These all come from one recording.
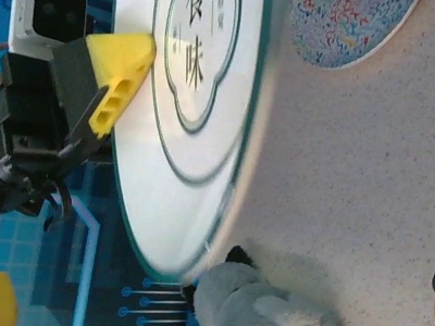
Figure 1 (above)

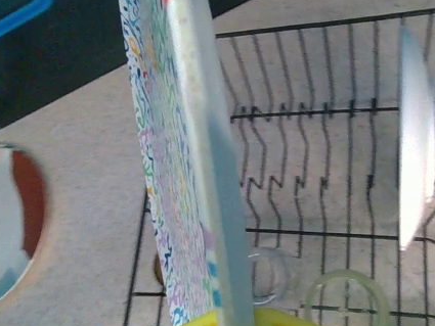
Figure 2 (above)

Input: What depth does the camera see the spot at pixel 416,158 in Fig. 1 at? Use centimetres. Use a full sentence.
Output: Seen from the camera, the spot at pixel 416,158 in Fig. 1 lies at a depth of 45.5cm.
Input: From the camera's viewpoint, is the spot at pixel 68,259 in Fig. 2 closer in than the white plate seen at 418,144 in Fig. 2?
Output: No.
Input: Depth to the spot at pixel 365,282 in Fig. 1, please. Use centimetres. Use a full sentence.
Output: In camera coordinates, the spot at pixel 365,282 in Fig. 1 has a depth of 49.4cm.
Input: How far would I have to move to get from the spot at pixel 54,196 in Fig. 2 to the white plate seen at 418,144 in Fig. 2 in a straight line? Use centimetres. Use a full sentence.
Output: As the crow flies, the spot at pixel 54,196 in Fig. 2 to the white plate seen at 418,144 in Fig. 2 is 50.6cm.
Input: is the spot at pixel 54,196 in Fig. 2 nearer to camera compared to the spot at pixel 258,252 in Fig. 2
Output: No.
